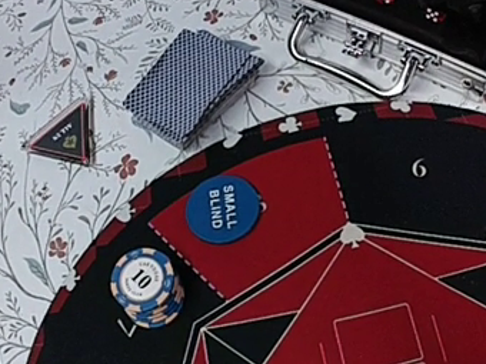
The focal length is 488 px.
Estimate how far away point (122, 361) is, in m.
0.269
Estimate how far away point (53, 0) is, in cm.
46.1
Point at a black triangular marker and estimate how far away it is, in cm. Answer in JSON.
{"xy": [62, 133], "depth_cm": 35.9}
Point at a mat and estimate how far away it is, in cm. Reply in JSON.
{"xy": [395, 304], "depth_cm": 27.6}
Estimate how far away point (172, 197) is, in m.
0.324
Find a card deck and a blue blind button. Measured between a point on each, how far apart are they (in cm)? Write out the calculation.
Card deck: at (195, 83), depth: about 34.6 cm
Blue blind button: at (223, 208), depth: about 31.3 cm
Offset in the image plane: about 9.2 cm
Depth offset = 34.6 - 31.3 = 3.3 cm
Straight-line distance = sqrt(offset in the image plane^2 + depth offset^2) = sqrt(9.2^2 + 3.3^2) = 9.8 cm
